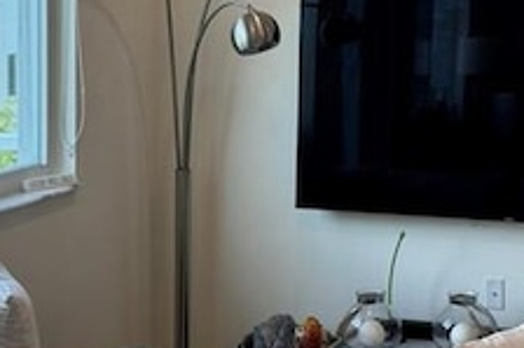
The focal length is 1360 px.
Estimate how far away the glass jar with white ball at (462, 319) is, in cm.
477.0
